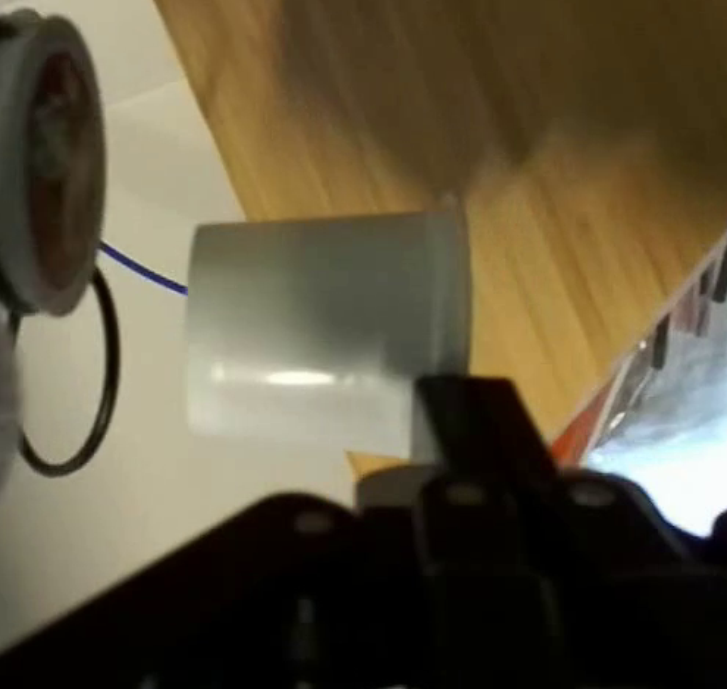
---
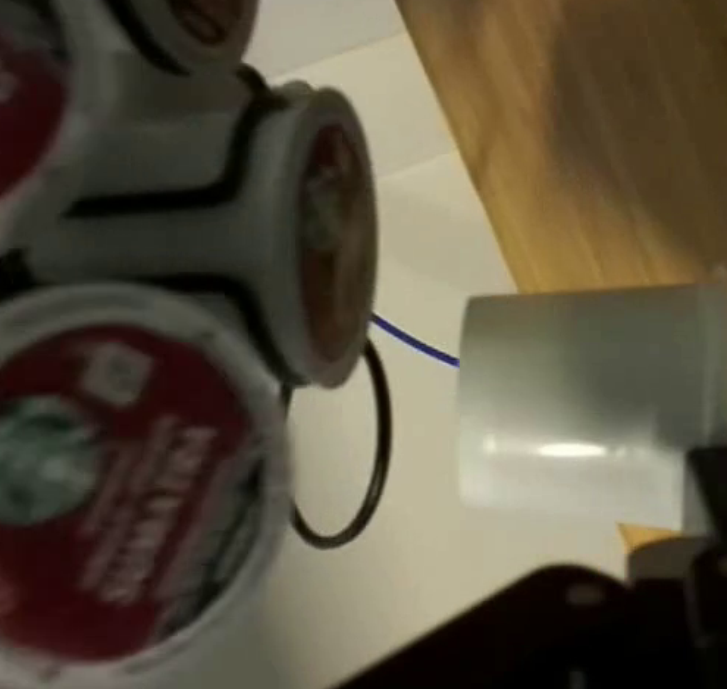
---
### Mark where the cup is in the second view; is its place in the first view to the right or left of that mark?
left

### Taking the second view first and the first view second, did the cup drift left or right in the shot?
left

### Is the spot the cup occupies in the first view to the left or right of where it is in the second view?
left

